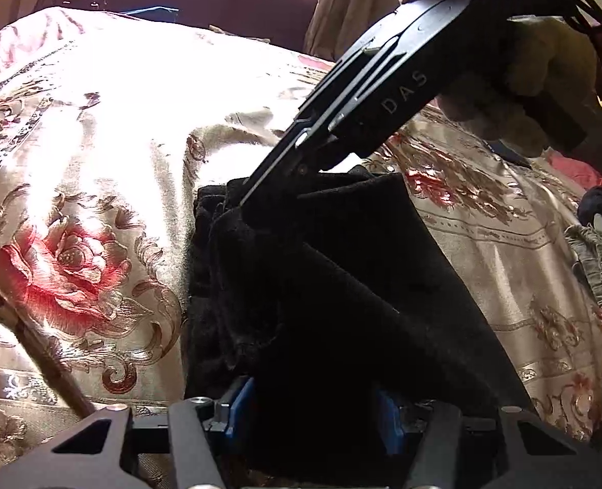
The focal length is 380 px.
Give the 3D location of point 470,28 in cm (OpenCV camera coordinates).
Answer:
(5.9, -8.1, 11.2)

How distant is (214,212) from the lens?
23.6 cm

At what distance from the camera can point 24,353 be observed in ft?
0.510

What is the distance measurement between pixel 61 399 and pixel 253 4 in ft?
7.199

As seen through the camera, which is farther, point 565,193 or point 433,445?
point 565,193

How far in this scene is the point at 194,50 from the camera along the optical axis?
0.760 m

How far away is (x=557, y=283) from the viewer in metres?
0.429

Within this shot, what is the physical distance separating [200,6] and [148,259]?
2.038 meters

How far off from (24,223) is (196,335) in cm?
15.5

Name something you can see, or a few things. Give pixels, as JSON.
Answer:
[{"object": "folded black velvety pants", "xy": [311, 286]}]

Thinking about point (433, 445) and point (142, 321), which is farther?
point (142, 321)

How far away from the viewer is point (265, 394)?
0.476ft

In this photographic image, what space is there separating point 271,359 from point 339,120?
9.8 cm

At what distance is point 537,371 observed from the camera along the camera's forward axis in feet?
0.936

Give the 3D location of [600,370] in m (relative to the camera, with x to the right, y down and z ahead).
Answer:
(0.356, 0.137, 0.330)

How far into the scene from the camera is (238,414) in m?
0.107

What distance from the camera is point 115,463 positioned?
0.197 feet

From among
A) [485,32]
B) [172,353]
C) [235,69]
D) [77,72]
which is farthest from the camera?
[235,69]
